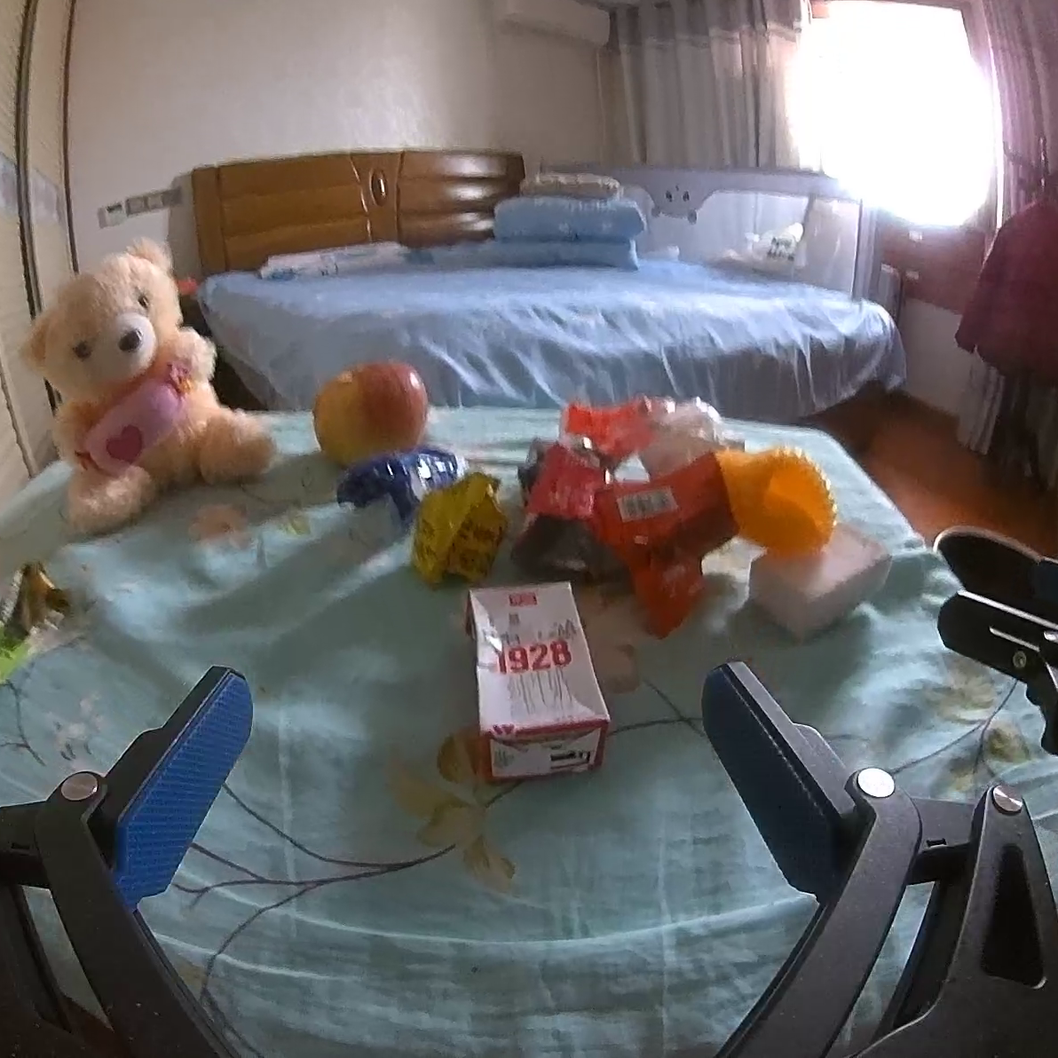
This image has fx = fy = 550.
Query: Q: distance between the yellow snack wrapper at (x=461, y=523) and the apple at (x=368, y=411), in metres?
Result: My estimate is 0.154 metres.
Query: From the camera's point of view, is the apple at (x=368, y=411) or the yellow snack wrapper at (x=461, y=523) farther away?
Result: the apple
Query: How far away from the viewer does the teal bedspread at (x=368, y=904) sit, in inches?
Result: Roughly 5.8 inches from the viewpoint.
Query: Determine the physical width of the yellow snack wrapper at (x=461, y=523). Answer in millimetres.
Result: I'd say 50 millimetres.
